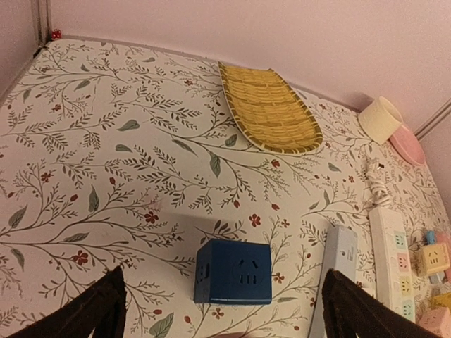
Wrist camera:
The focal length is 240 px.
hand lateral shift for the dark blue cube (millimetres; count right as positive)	8
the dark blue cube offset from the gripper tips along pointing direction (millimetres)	75
